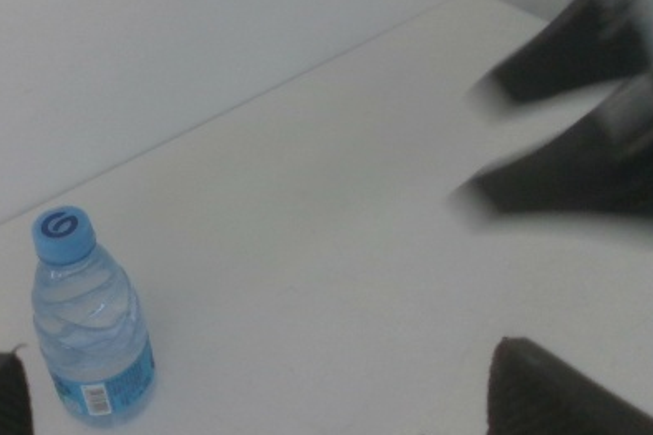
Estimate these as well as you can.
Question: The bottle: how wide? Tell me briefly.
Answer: 64 mm

